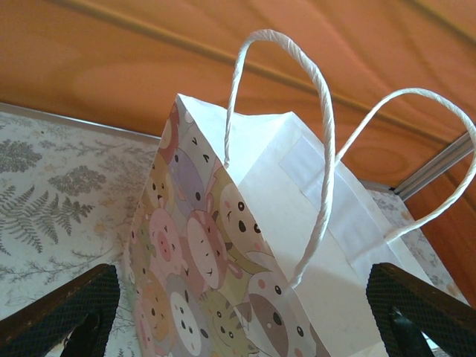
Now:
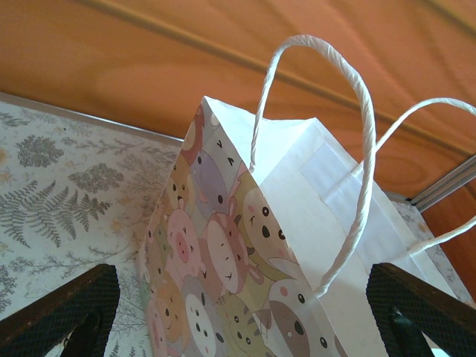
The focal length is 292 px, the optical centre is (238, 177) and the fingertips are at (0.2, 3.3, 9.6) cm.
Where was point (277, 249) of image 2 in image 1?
[253, 243]
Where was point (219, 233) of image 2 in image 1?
[198, 230]
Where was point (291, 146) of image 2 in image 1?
[269, 140]
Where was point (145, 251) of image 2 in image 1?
[129, 252]
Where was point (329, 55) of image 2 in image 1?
[289, 49]
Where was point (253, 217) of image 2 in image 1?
[229, 212]
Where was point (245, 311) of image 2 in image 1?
[227, 305]
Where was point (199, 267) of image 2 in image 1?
[181, 265]
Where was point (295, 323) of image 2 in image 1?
[274, 315]
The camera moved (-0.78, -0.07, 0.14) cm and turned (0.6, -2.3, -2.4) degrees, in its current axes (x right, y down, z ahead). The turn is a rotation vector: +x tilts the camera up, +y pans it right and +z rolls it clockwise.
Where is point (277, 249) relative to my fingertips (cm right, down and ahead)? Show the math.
Match in image 1: (253, 243)
Lens distortion: small, but the shift is too small to rely on once the turn is undone
Depth by eye: about 15.4 cm
Right of the camera = (x - centre x) * depth / focal length = (277 - 238) * 15.4 / 292 = 2.1 cm
Down from the camera = (y - centre y) * depth / focal length = (249 - 177) * 15.4 / 292 = 3.8 cm
Offset = (right, down, depth) - fingertips = (2.1, 3.8, 15.4) - (0.2, 3.3, 9.6) = (1.9, 0.5, 5.8) cm
Between the fingers? no
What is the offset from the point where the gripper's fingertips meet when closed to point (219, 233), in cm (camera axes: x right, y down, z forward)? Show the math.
Match in image 1: (198, 230)
Lens distortion: small
With the camera's turn undone = (198, 230) rotated by (-0.6, 2.3, 2.4) degrees = (208, 231)
Disparity in x = 208 - 219 = -11 px
Pixels from centre = 208 - 238 = -30 px
Depth = (focal length * move right - pixels from centre * move ahead) / disparity = (292 * (-0.78) - (-30) * 0.14) / (-11) = (-227.76 - (-4.2)) / (-11) = -223.56 / (-11) = 20.3 cm
Right of the camera = (x - centre x) * depth / focal length = (219 - 238) * 20.3 / 292 = -1.3 cm
Down from the camera = (y - centre y) * depth / focal length = (233 - 177) * 20.3 / 292 = 3.9 cm
Offset = (right, down, depth) - fingertips = (-1.3, 3.9, 20.3) - (0.2, 3.3, 9.6) = (-1.5, 0.6, 10.7) cm
Between the fingers? no
